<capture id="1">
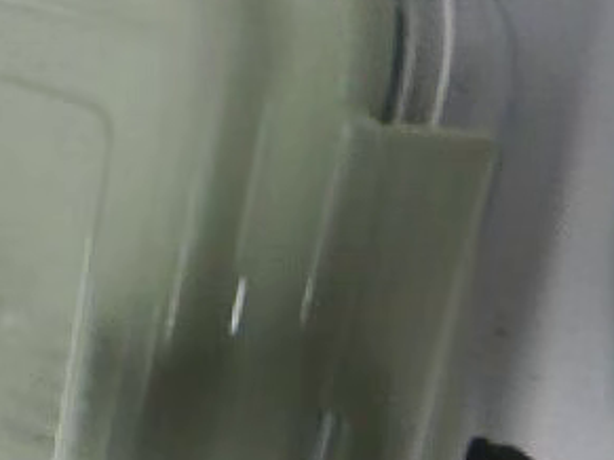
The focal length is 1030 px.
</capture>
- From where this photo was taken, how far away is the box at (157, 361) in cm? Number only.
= 11.9
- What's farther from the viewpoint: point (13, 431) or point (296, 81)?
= point (13, 431)
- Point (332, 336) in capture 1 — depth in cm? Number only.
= 11.1
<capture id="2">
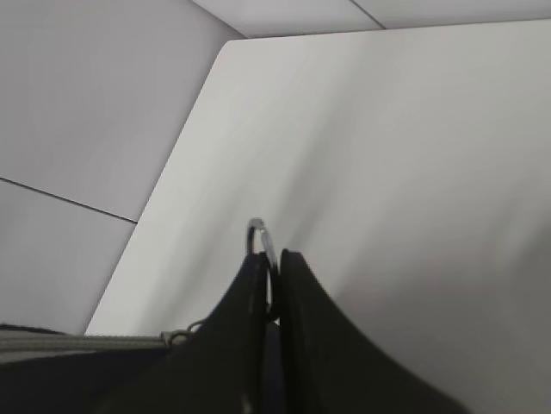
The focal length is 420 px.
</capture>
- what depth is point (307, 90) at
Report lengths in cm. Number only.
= 39.3
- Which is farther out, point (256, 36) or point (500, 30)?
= point (256, 36)
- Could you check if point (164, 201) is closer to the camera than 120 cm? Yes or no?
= Yes.
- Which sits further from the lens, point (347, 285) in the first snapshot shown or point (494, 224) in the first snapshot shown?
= point (494, 224) in the first snapshot shown
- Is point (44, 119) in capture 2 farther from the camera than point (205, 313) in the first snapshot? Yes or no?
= Yes.
